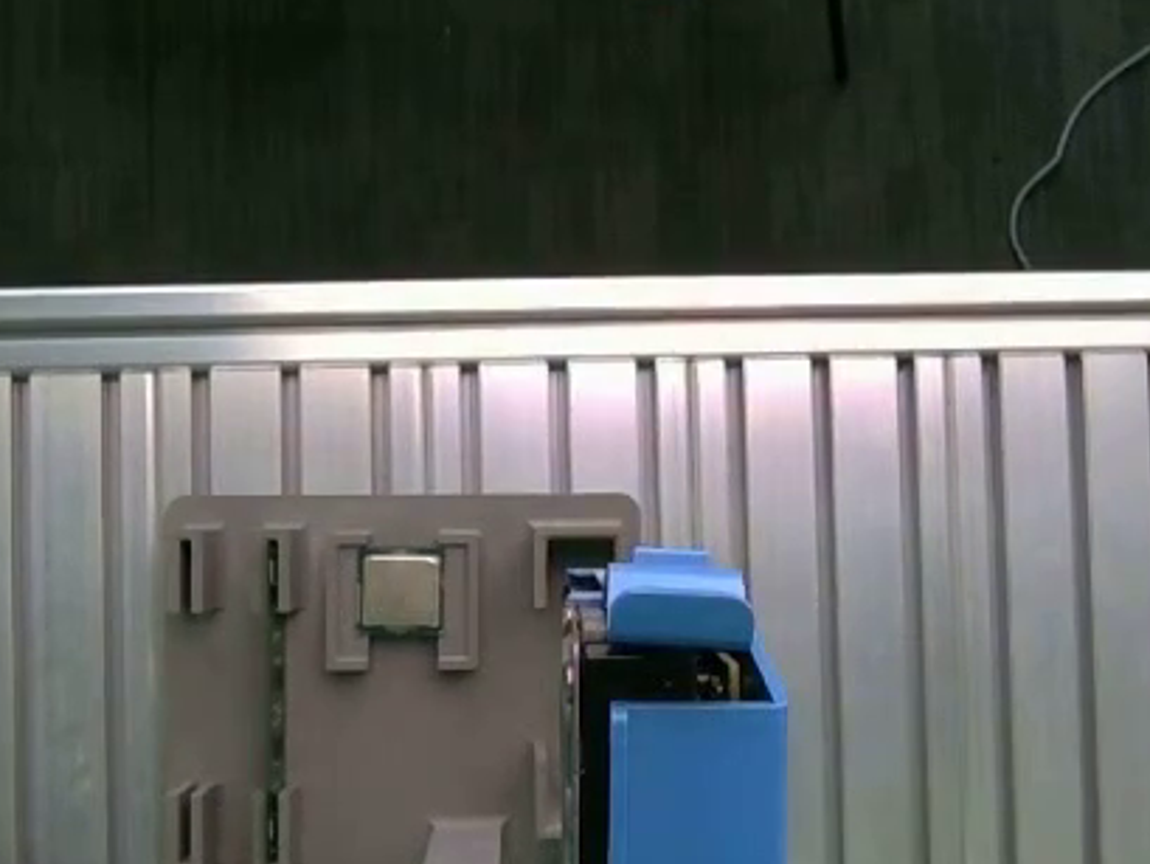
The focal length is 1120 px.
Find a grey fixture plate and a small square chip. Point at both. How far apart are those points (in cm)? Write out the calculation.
Grey fixture plate: at (392, 758), depth ≈ 48.1 cm
Small square chip: at (403, 595), depth ≈ 47.2 cm
Gap in the image plane ≈ 7.2 cm
Depth gap = 48.1 − 47.2 = 0.9 cm
Total distance = √(gap in the image plane² + depth gap²) = √(7.2² + 0.9²) = 7.3 cm
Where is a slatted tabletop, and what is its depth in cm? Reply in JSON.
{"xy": [1092, 645], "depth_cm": 50.8}
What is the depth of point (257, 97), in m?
1.311
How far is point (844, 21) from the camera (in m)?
1.359
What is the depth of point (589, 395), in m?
0.500
